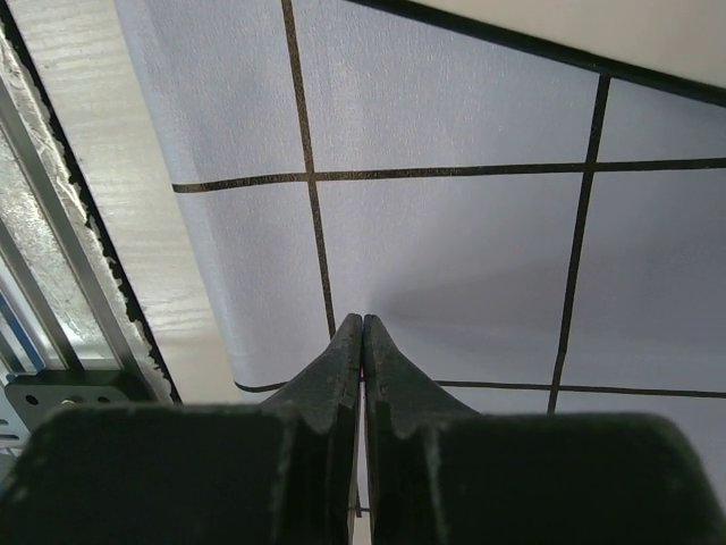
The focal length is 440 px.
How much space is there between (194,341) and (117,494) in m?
0.167

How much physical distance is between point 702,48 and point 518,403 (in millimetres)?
128

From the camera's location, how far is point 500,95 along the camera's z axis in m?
0.123

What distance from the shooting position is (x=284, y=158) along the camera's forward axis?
0.141 m

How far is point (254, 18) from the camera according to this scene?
0.123 m

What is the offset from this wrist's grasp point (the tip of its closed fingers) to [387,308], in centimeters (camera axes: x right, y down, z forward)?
(0.9, -0.4, 1.3)

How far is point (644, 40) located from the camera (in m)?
0.102

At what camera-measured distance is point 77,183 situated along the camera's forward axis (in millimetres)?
158

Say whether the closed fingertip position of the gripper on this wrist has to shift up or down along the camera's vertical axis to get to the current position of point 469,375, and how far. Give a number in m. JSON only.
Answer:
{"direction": "down", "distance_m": 0.023}

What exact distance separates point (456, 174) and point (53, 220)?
0.152m

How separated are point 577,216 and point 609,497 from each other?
120 millimetres

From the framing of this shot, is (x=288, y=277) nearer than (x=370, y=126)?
No

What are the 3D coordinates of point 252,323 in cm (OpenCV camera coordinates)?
(-4.5, 2.0, 17.5)

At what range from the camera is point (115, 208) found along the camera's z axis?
0.162 meters

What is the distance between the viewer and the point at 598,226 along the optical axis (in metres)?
0.136

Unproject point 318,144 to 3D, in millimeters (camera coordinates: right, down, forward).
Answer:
(-15, -40, 138)

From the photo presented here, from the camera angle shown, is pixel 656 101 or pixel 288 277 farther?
pixel 288 277

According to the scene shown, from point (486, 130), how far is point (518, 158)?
0.043 feet

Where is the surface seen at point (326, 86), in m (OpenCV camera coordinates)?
(-0.012, -0.054, 0.129)

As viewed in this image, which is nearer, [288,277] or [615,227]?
[615,227]

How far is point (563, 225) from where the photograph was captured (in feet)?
0.451

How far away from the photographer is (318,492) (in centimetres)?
4.6

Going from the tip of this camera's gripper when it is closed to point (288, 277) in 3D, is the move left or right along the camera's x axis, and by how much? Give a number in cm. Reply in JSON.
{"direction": "left", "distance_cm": 2.7}

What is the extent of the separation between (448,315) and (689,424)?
0.101 meters

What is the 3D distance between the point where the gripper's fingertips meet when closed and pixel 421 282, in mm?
26
